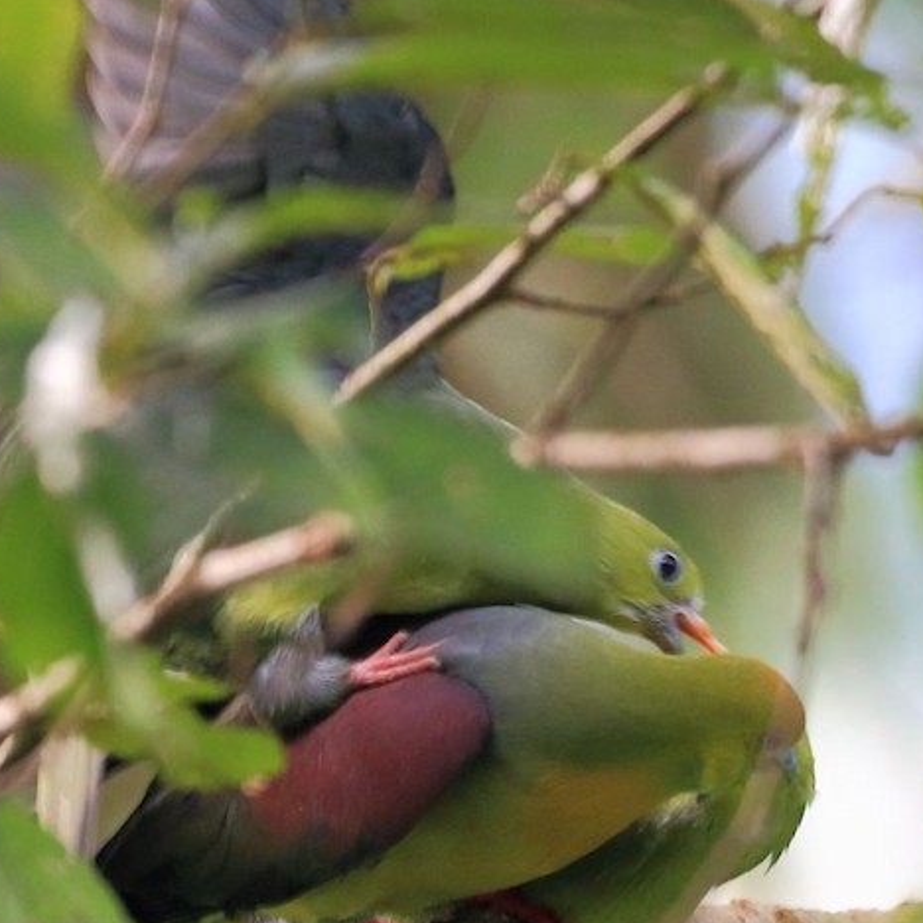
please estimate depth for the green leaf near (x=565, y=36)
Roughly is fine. 731 millimeters.
